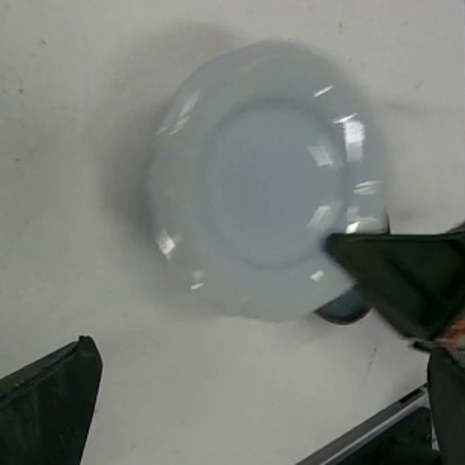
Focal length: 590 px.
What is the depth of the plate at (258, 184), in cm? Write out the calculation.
True size ≈ 15.3 cm
Edge pixels: (251, 46), (284, 318)
Size in pixels = √((284 − 251)² + (318 − 46)²) = 274 px
Depth = focal length × true size / size in pixels = 590 × 15.3 / 274 = 32.9 cm
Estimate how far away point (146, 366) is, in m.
0.378
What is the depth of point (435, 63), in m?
0.656
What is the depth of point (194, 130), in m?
0.313
